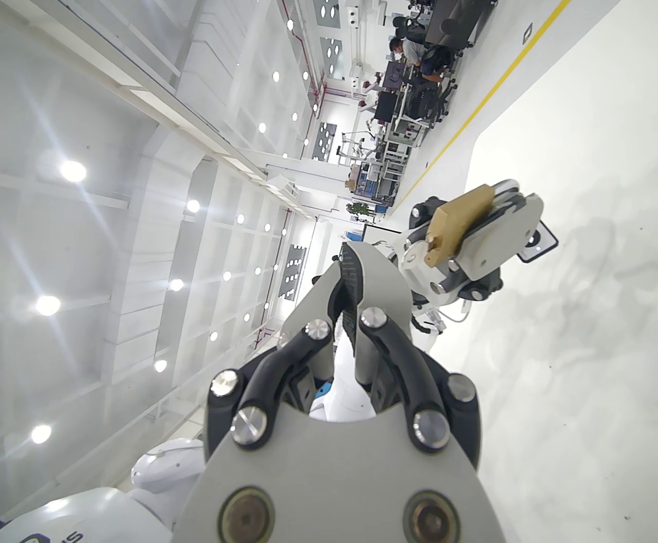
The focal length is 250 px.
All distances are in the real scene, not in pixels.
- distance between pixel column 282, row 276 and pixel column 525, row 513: 7.6 m.
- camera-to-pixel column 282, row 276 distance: 7.7 m.
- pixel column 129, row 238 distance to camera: 3.4 m.
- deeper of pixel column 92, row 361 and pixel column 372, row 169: Pixel column 372, row 169.
